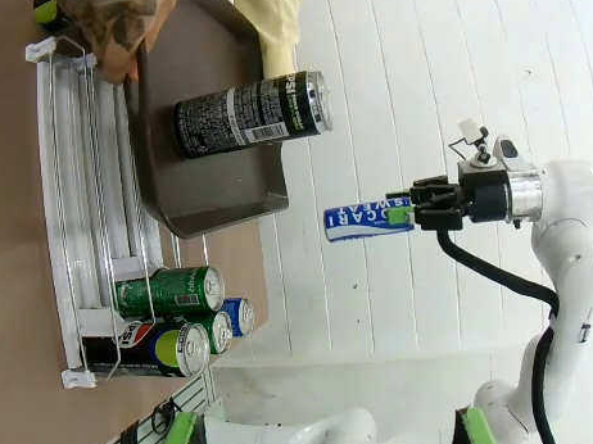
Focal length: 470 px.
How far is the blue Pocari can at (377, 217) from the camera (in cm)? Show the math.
Real size ≈ 12.7 cm
Opposite edges: (325, 225), (411, 212)
Size in the image = √((411 - 325)² + (225 - 212)²) = 87 px
Distance from the camera = focal length · real size / size in the image = 470 · 12.7 / 87 = 68.6 cm
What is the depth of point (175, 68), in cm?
44.7
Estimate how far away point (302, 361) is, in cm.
135.9
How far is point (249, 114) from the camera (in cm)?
41.4
